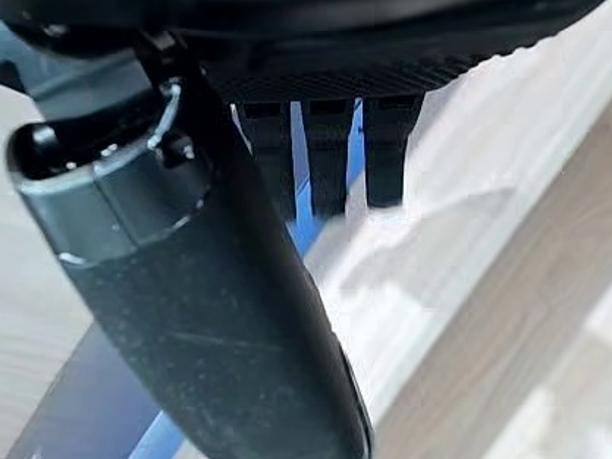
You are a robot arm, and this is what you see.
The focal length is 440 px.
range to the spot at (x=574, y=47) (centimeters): 24.5
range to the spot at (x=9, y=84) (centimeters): 5.4
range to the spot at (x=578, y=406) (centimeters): 49.0
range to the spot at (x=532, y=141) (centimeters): 24.1
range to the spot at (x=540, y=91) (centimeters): 24.8
